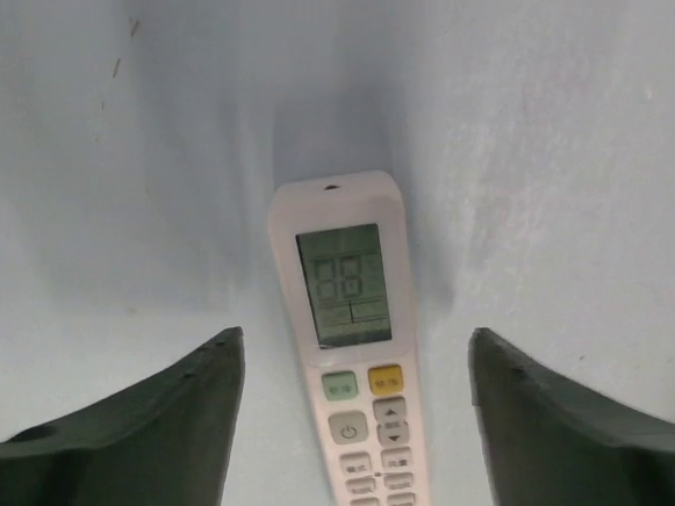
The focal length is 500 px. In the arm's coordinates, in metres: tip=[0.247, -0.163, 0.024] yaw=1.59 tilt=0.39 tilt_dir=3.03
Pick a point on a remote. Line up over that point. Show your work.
Remote: at (336, 223)
Spot straight below the gripper: (357, 343)
Offset right in the picture ≈ -0.004 m
Offset up in the picture ≈ 0.039 m
Picture right, in the arm's axes = (cos(yaw), sin(yaw)) = (cos(1.59), sin(1.59)) = (-0.019, 1.000)
Picture up, in the arm's axes = (-sin(yaw), cos(yaw)) = (-1.000, -0.019)
Move = offset right · picture right + offset up · picture up = -0.004 · (-0.019, 1.000) + 0.039 · (-1.000, -0.019) = (-0.039, -0.005) m
Goal = tip + move = (0.247, -0.163) + (-0.039, -0.005) = (0.208, -0.168) m
Length of the move = √((-0.039)² + (-0.005)²) = 0.039 m
Already lined up (within 0.02 m)? 0.039 ≥ 0.02, so no
